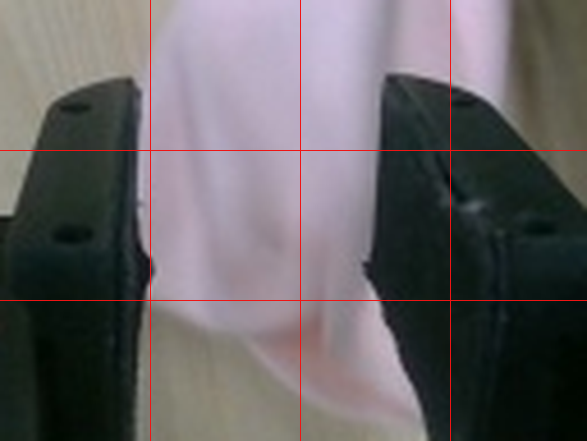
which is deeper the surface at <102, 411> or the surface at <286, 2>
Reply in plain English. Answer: Of the surface at <102, 411> and the surface at <286, 2>, the one sitting further away is the surface at <286, 2>.
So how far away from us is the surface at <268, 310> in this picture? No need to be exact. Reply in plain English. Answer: The surface at <268, 310> is at a depth of 206 mm.
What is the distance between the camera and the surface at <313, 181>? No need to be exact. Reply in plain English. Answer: Along the camera's viewing axis, the surface at <313, 181> is 201 mm out.
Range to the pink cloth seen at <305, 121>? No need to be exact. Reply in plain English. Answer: In this image, the depth of the pink cloth seen at <305, 121> is roughly 200 mm.
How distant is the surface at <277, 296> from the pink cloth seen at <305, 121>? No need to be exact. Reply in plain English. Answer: The distance separating the pink cloth seen at <305, 121> and the surface at <277, 296> is roughly 36 mm.
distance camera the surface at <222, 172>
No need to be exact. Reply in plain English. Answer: The range from the camera to the surface at <222, 172> is 203 mm.
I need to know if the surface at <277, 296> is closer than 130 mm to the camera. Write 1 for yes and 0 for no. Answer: 0
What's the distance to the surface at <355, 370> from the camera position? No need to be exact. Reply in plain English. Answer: The camera is separated from the surface at <355, 370> by 209 mm.
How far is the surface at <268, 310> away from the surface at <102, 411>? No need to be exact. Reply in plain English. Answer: The distance of the surface at <268, 310> from the surface at <102, 411> is about 128 mm.
